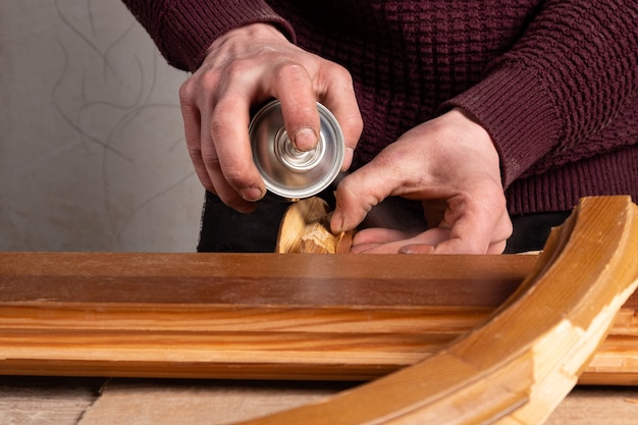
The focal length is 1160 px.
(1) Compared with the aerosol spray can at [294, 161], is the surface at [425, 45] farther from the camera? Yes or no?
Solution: yes
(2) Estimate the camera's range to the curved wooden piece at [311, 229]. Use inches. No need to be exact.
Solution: about 31 in
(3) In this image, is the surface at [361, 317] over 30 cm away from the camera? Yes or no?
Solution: yes
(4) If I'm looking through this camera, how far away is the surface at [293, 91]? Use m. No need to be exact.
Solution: about 0.75 m
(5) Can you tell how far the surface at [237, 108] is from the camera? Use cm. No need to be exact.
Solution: about 77 cm
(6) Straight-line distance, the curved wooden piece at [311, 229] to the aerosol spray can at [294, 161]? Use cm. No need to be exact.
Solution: about 5 cm
